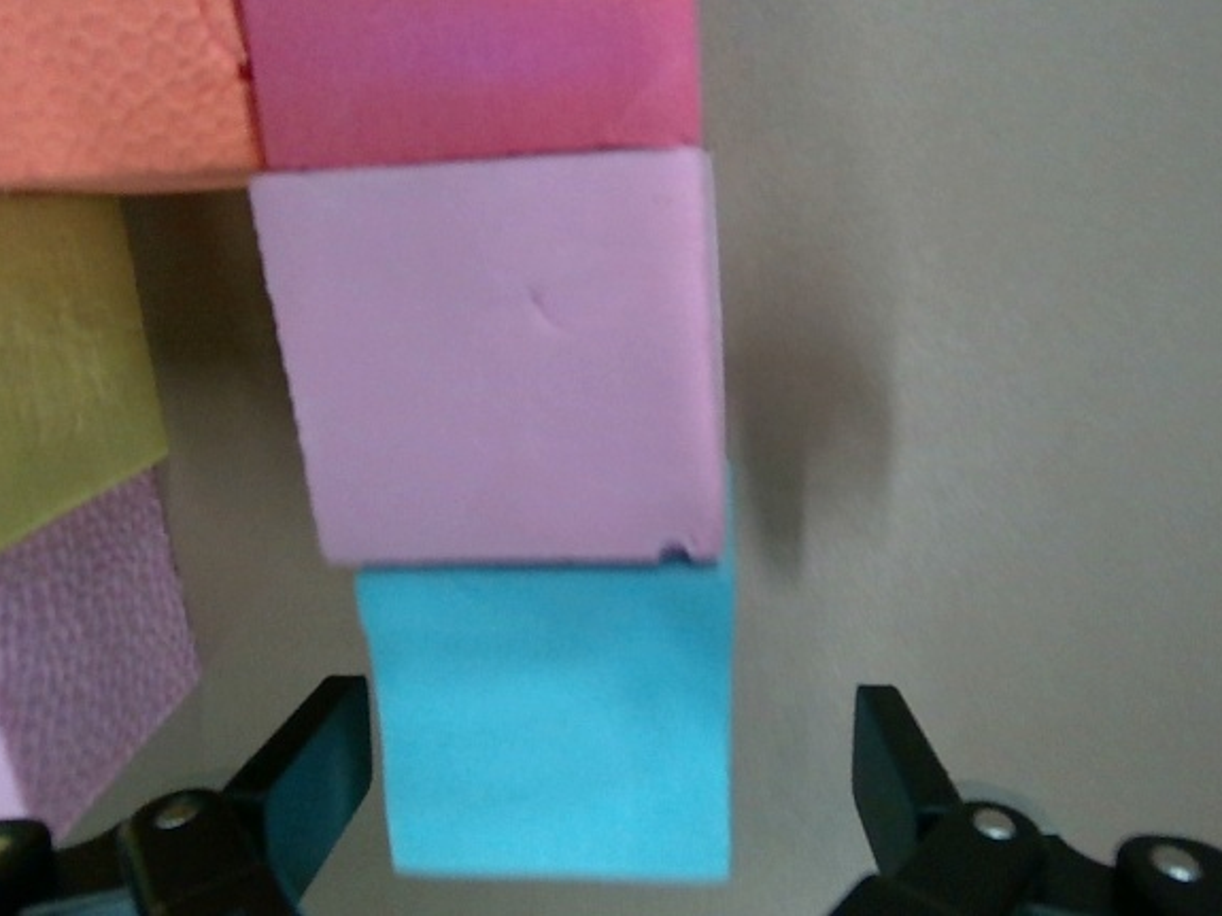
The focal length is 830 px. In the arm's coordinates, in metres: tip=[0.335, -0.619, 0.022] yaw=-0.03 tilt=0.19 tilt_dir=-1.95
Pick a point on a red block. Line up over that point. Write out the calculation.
Red block: pixel (457, 24)
Spot straight below the gripper: (613, 726)
Offset right in the image ≈ -0.012 m
Offset up in the image ≈ 0.125 m
Image right, in the arm's axes = (cos(yaw), sin(yaw)) = (cos(-0.03), sin(-0.03)) = (1.000, -0.030)
Image up, in the arm's axes = (-sin(yaw), cos(yaw)) = (0.030, 1.000)
Move = offset right × image right + offset up × image up = -0.012 × (1.000, -0.030) + 0.125 × (0.030, 1.000) = (-0.008, 0.125) m
Target = tip + move = (0.335, -0.619) + (-0.008, 0.125) = (0.327, -0.494) m
Distance to move = √((-0.008)² + 0.125²) = 0.125 m
Lined up before moving (within 0.02 m)? 0.125 ≥ 0.02, so no
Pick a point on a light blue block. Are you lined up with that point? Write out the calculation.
Light blue block: pixel (553, 725)
Spot straight below the gripper: (613, 726)
Offset right in the image ≈ -0.007 m
Offset up in the image ≈ 0.018 m
Image right, in the arm's axes = (cos(yaw), sin(yaw)) = (cos(-0.03), sin(-0.03)) = (1.000, -0.030)
Image up, in the arm's axes = (-sin(yaw), cos(yaw)) = (0.030, 1.000)
Move = offset right × image right + offset up × image up = -0.007 × (1.000, -0.030) + 0.018 × (0.030, 1.000) = (-0.006, 0.018) m
Target = tip + move = (0.335, -0.619) + (-0.006, 0.018) = (0.329, -0.601) m
Distance to move = √((-0.006)² + 0.018²) = 0.019 m
Lined up (within 0.02 m)? 0.019 < 0.02, so yes
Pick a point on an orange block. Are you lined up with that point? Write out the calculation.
Orange block: pixel (107, 35)
Spot straight below the gripper: (613, 726)
Offset right in the image ≈ -0.059 m
Offset up in the image ≈ 0.124 m
Image right, in the arm's axes = (cos(yaw), sin(yaw)) = (cos(-0.03), sin(-0.03)) = (1.000, -0.030)
Image up, in the arm's axes = (-sin(yaw), cos(yaw)) = (0.030, 1.000)
Move = offset right × image right + offset up × image up = -0.059 × (1.000, -0.030) + 0.124 × (0.030, 1.000) = (-0.055, 0.126) m
Target = tip + move = (0.335, -0.619) + (-0.055, 0.126) = (0.280, -0.493) m
Distance to move = √((-0.055)² + 0.126²) = 0.137 m
Lined up (within 0.02 m)? 0.137 ≥ 0.02, so no
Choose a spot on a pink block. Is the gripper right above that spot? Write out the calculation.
Pink block: pixel (500, 375)
Spot straight below the gripper: (613, 726)
Offset right in the image ≈ -0.010 m
Offset up in the image ≈ 0.078 m
Image right, in the arm's axes = (cos(yaw), sin(yaw)) = (cos(-0.03), sin(-0.03)) = (1.000, -0.030)
Image up, in the arm's axes = (-sin(yaw), cos(yaw)) = (0.030, 1.000)
Move = offset right × image right + offset up × image up = -0.010 × (1.000, -0.030) + 0.078 × (0.030, 1.000) = (-0.008, 0.078) m
Target = tip + move = (0.335, -0.619) + (-0.008, 0.078) = (0.327, -0.541) m
Distance to move = √((-0.008)² + 0.078²) = 0.078 m
Lined up (within 0.02 m)? 0.078 ≥ 0.02, so no
